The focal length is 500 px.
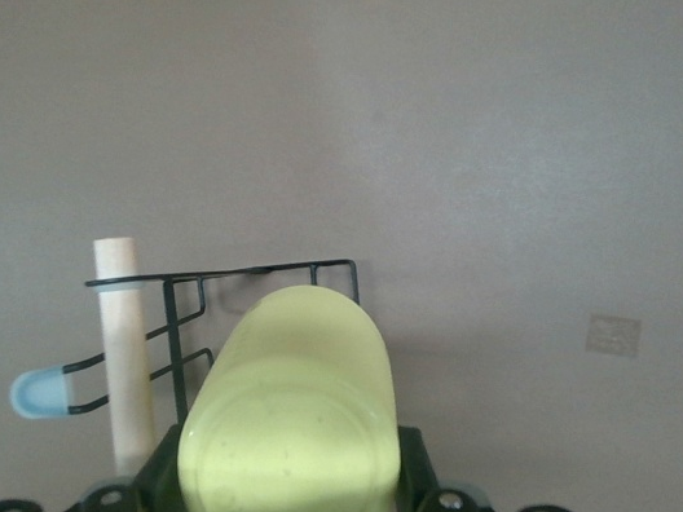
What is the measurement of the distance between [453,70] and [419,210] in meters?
0.091

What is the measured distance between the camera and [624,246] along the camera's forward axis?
307mm

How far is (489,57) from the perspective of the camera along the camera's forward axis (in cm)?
31.9

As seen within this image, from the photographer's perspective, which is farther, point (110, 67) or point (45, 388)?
point (110, 67)

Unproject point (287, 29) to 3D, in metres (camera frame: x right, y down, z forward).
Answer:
(-0.036, -0.152, 0.337)

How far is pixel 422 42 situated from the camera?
0.325 meters

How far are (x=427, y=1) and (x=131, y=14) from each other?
20.5 cm

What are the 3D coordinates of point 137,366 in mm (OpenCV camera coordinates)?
(-68, 37, 165)

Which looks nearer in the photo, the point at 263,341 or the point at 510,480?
the point at 263,341

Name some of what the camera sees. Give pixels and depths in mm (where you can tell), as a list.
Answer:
- wire rack [245, 296]
- yellow cup [290, 436]: 123 mm

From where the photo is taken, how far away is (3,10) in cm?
36.5

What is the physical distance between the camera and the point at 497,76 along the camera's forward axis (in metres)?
0.318

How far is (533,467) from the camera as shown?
12.28 inches

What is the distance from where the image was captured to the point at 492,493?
315mm

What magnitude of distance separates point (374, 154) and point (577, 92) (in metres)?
0.130

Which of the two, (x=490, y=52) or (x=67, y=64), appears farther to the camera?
(x=67, y=64)

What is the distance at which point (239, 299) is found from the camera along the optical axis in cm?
33.9

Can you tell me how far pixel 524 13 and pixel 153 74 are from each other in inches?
9.82
